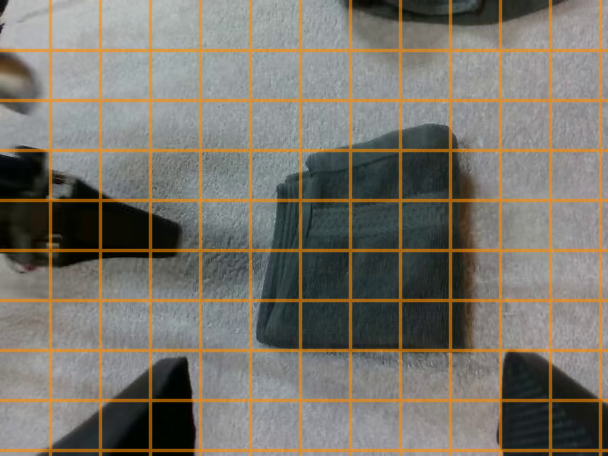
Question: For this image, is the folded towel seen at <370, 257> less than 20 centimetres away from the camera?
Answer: No

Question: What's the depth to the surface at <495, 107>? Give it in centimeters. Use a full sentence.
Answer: The surface at <495, 107> appears at a camera distance of 37.7 centimetres.

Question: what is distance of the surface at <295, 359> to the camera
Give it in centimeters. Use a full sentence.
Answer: The surface at <295, 359> lies at roughly 38.4 centimetres from the camera.

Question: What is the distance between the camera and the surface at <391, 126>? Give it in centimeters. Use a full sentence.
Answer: The camera is separated from the surface at <391, 126> by 40.6 centimetres.

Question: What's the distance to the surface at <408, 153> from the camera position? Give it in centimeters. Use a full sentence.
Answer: The distance between the lens and the surface at <408, 153> is 36.2 centimetres.

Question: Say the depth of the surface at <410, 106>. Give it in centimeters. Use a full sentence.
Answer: The estimated depth of the surface at <410, 106> from the camera is 40.4 centimetres.

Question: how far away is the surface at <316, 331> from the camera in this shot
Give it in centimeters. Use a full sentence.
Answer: From the viewpoint of this photo, the surface at <316, 331> is 36.1 centimetres away.

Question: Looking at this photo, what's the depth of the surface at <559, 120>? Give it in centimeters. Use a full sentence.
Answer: The surface at <559, 120> appears at a camera distance of 35.7 centimetres.

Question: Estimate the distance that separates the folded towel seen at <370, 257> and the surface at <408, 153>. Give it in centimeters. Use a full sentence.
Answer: The surface at <408, 153> lies at a distance from the folded towel seen at <370, 257> of about 7.0 centimetres.

